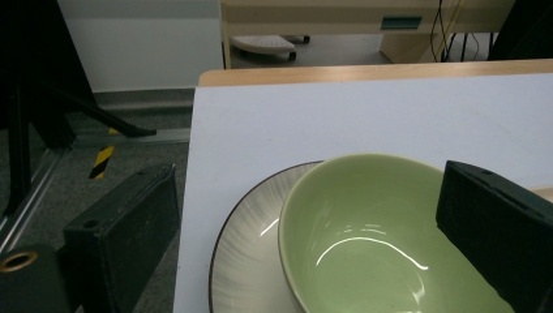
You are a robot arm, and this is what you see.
How much distance separates the camera from the glossy green ceramic bowl @ (365, 240)?
Answer: 20.2cm.
Let me know whether the spot at (307, 214) is farther from the camera than 27cm. Write 1 for yes and 0 for no.
Answer: 0
Find the distance between the spot at (371, 144) and the camera.
Answer: 29.8cm.
How much is the distance from the glossy green ceramic bowl @ (365, 240) to the spot at (371, 144)?
Answer: 12.6cm.
What is the distance between the camera and the spot at (202, 208)?
Answer: 22.8cm.
Not the pixel distance, the real one: how far is the spot at (31, 73) from the spot at (427, 14)?
Answer: 167.8cm.
